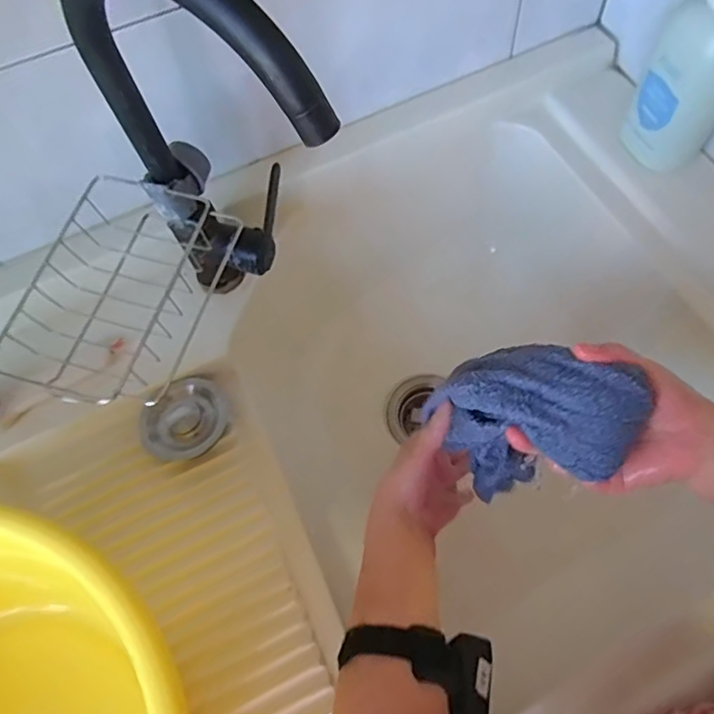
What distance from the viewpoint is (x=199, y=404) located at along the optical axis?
1.763 ft

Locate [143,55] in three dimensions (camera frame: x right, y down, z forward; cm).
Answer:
(-17.9, -25.5, 48.1)

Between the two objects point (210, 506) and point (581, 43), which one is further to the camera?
point (581, 43)

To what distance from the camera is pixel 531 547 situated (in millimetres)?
563

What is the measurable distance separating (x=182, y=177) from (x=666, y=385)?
40.1 centimetres

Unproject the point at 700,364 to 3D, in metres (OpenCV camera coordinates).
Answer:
(0.348, 0.008, 0.544)

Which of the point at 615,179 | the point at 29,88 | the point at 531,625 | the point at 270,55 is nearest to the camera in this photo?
the point at 270,55

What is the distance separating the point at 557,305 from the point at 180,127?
450 millimetres

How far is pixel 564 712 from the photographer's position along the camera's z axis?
0.499 m

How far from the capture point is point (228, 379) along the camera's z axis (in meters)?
0.564

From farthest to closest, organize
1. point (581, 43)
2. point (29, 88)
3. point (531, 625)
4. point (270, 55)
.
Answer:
point (581, 43)
point (531, 625)
point (29, 88)
point (270, 55)

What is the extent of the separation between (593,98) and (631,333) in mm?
285

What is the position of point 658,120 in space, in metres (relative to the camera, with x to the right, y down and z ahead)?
(0.306, -0.239, 0.548)

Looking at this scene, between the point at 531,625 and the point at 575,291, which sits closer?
the point at 531,625

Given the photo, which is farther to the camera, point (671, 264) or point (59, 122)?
point (671, 264)

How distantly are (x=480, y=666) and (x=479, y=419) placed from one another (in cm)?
18.2

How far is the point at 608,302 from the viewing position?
0.606 m

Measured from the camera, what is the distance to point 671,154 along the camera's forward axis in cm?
59.2

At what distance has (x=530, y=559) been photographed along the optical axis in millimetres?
559

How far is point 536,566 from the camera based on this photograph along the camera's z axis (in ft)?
1.822

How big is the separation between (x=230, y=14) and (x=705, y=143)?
54.9 cm

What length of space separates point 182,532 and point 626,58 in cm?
72.1

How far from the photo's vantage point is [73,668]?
0.584 metres
